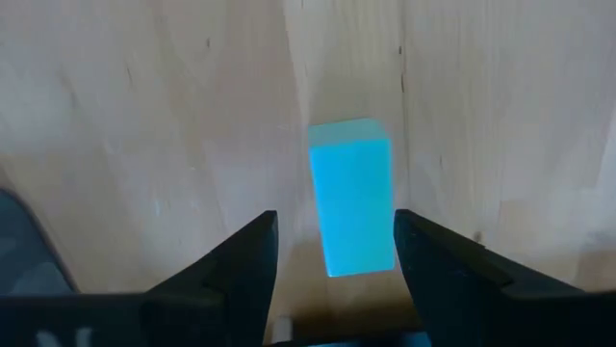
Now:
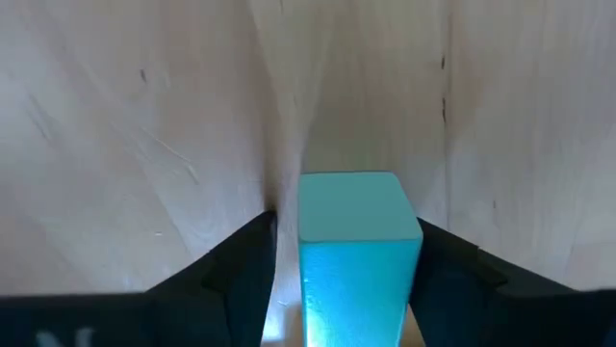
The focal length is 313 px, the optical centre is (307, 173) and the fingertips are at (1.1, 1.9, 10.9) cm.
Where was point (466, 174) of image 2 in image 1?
[419, 132]
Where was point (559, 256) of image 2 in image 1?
[492, 209]
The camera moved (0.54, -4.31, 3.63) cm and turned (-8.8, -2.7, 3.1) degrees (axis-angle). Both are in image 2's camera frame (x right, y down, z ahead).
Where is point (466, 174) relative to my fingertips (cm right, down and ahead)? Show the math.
Match in image 1: (419, 132)
Lens distortion: small
Without the rotation = (419, 132) rotated by (8.8, 2.7, -3.1) degrees = (436, 74)
Disparity in y = 74 - 174 = -100 px
Pixels from centre = 74 - 173 = -99 px
Depth = (focal length * move down - pixels from centre * move ahead) / disparity = (313 * (-4.31) - (-99) * 3.63) / (-100) = (-1349.03 - (-359.37)) / (-100) = -989.66 / (-100) = 9.9 cm
Right of the camera = (x - centre x) * depth / focal length = (466 - 307) * 9.9 / 313 = 5.0 cm
Down from the camera = (y - centre y) * depth / focal length = (174 - 173) * 9.9 / 313 = 0.0 cm
From the fingertips = (right, down, depth) - fingertips = (5.0, 0.0, 9.9) - (1.1, 1.9, 10.9) = (3.9, -1.9, -1.0) cm
Would closing now pinch that exact spot? no
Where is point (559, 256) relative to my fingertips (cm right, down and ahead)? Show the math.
Match in image 1: (492, 209)
Lens distortion: small
Without the rotation = (492, 209) rotated by (8.8, 2.7, -3.1) degrees = (512, 150)
Disparity in y = 150 - 256 = -106 px
Pixels from centre = 150 - 173 = -23 px
Depth = (focal length * move down - pixels from centre * move ahead) / disparity = (313 * (-4.31) - (-23) * 3.63) / (-106) = (-1349.03 - (-83.49)) / (-106) = -1265.54 / (-106) = 11.9 cm
Right of the camera: about 9.7 cm
Down from the camera: about 3.3 cm
From the fingertips = (right, down, depth) - fingertips = (9.7, 3.3, 11.9) - (1.1, 1.9, 10.9) = (8.6, 1.4, 1.0) cm
Would closing now pinch that exact spot? no
